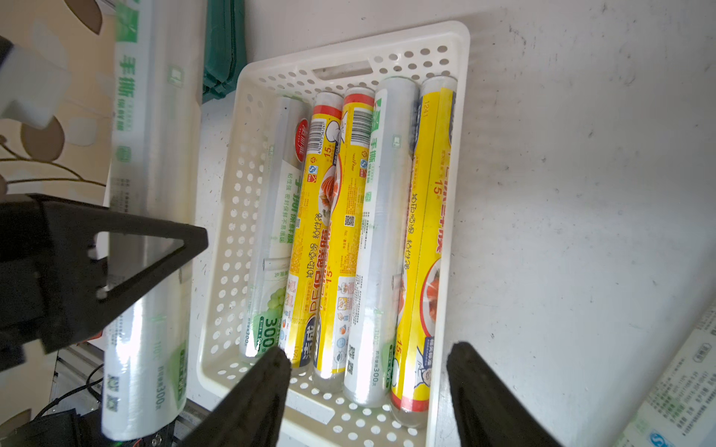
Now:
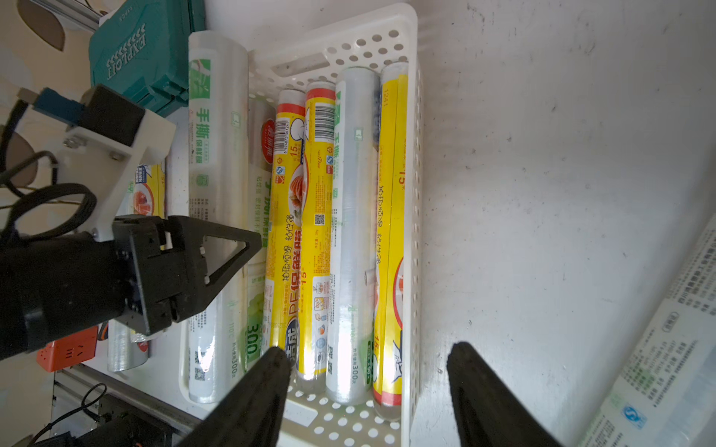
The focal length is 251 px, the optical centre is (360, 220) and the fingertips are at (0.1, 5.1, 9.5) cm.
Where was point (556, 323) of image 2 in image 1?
[580, 344]
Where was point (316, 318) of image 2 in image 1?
[339, 317]
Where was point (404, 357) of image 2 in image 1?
[433, 365]
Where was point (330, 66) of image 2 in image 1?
[373, 73]
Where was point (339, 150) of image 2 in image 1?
[375, 155]
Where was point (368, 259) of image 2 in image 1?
[396, 264]
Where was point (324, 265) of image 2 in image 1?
[351, 266]
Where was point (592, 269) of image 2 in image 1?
[620, 294]
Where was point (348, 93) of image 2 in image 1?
[388, 101]
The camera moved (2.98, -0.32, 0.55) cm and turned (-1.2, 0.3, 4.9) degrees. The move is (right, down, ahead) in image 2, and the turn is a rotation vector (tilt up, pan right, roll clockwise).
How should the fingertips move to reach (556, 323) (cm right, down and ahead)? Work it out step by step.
In image 1: (580, 344)
Lens distortion: small
With the camera's turn undone = (580, 344) rotated by (1.2, -0.3, -4.9) degrees = (585, 318)
Parallax in x = 585 − 556 = 29 px
Pixels from centre = 585 − 360 = 225 px
Depth = (focal length × move right − pixels from centre × move ahead) ÷ parallax = (251 × 2.98 − 225 × 0.55) ÷ 29 = (747.98 − 123.75) ÷ 29 = 624.23 ÷ 29 = 21.5 cm
Right of the camera ≈ 16.8 cm
Down from the camera ≈ 8.3 cm
Offset = (right, down, depth) − fingertips = (16.8, 8.3, 21.5) − (0.1, 5.1, 9.5) = (16.7, 3.2, 12.0) cm
Would closing now pinch that exact spot? no
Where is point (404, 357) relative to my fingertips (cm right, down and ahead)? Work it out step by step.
In image 1: (433, 365)
Lens distortion: small
With the camera's turn undone = (433, 365) rotated by (1.2, -0.3, -4.9) degrees = (442, 351)
Parallax in x = 442 − 404 = 38 px
Pixels from centre = 442 − 360 = 82 px
Depth = (focal length × move right − pixels from centre × move ahead) ÷ parallax = (251 × 2.98 − 82 × 0.55) ÷ 38 = (747.98 − 45.1) ÷ 38 = 702.88 ÷ 38 = 18.5 cm
Right of the camera ≈ 3.3 cm
Down from the camera ≈ 9.4 cm
Offset = (right, down, depth) − fingertips = (3.3, 9.4, 18.5) − (0.1, 5.1, 9.5) = (3.2, 4.3, 9.0) cm
Would closing now pinch that exact spot? no
